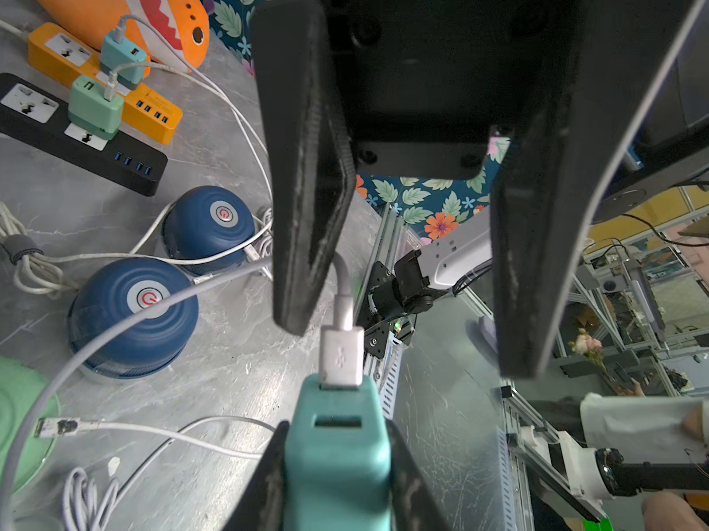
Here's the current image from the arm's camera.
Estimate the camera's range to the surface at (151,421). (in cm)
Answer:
Approximately 28.2 cm
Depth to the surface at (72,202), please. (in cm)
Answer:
Approximately 31.1 cm
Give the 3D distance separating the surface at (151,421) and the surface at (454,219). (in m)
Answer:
Approximately 0.732 m
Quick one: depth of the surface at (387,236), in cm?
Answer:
Approximately 72.9 cm
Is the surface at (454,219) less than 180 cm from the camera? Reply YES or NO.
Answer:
YES
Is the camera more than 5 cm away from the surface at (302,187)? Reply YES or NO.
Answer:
YES
